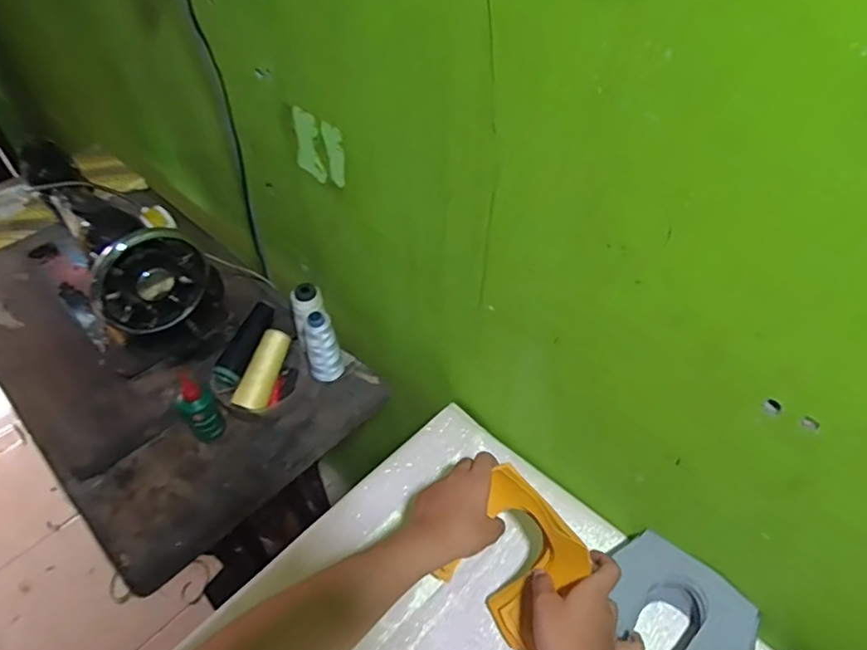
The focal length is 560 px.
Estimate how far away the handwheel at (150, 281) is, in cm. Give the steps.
Edges: (90, 281), (208, 281)
Real span ≈ 14.4 cm
Span in pixels = 208 − 90 = 118 px
Distance from the camera = focal length × real span ÷ span in pixels = 560 × 14.4 ÷ 118 = 68.3 cm
